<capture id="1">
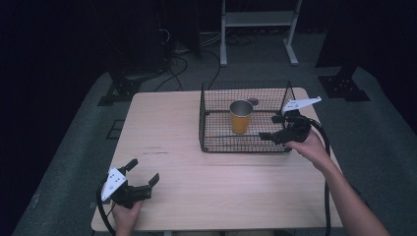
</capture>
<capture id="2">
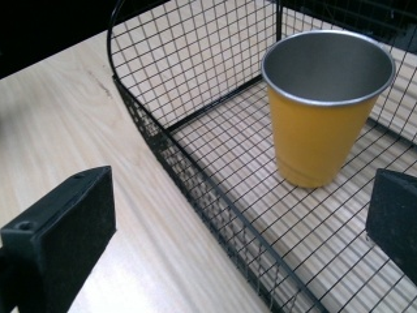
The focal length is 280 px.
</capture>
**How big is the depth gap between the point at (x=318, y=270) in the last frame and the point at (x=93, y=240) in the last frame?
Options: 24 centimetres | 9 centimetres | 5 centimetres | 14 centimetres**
14 centimetres

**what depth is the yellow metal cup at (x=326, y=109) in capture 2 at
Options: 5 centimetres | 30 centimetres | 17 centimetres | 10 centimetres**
17 centimetres

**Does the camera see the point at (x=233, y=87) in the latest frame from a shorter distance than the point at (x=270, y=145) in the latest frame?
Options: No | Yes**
No

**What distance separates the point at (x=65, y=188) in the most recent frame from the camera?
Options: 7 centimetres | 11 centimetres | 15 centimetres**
7 centimetres

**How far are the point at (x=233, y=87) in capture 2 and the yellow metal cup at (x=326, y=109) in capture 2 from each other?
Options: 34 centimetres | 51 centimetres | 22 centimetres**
22 centimetres

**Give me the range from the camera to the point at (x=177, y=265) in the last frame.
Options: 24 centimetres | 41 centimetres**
24 centimetres

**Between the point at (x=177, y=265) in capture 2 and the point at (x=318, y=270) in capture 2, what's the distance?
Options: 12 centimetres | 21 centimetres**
12 centimetres

